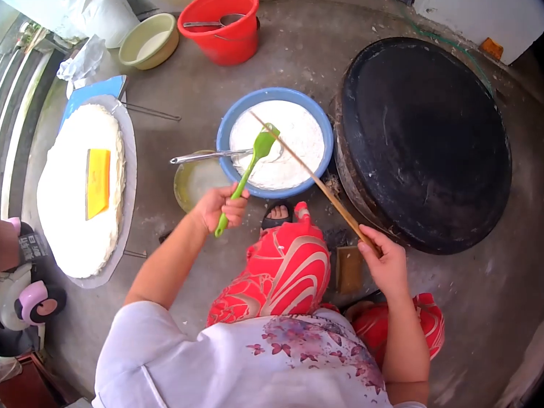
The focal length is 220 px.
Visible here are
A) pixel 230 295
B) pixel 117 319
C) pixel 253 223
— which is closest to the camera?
pixel 117 319

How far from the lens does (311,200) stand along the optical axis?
758mm

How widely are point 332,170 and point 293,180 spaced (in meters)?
0.135

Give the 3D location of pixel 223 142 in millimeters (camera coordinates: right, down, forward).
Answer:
(-150, -192, 666)

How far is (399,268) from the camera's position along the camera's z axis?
0.313 metres

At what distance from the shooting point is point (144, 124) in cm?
83.6

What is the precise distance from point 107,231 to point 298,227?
1.401 feet

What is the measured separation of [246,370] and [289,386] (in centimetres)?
4.5

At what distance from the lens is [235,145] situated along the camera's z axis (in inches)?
27.31

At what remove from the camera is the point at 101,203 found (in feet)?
1.358

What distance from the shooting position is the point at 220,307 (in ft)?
1.371

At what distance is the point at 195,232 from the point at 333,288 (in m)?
0.526

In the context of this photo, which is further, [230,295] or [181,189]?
[181,189]

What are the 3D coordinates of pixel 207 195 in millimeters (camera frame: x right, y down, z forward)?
(-124, -16, 420)

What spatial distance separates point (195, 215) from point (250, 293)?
0.178m

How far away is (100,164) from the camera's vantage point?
41.6 cm

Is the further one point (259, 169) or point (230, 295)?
point (259, 169)

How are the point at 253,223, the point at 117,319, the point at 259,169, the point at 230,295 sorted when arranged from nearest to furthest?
1. the point at 117,319
2. the point at 230,295
3. the point at 259,169
4. the point at 253,223

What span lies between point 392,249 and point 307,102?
49.1 cm

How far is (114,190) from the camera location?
413 millimetres

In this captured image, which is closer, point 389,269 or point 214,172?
point 389,269

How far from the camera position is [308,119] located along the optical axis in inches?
26.20

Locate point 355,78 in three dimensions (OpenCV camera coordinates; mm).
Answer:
(207, -298, 451)
